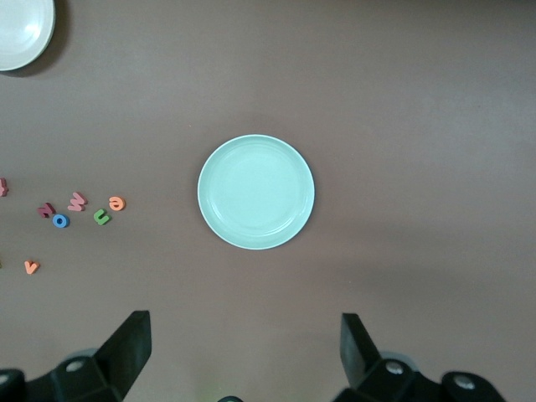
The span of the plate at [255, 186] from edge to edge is 199 mm.
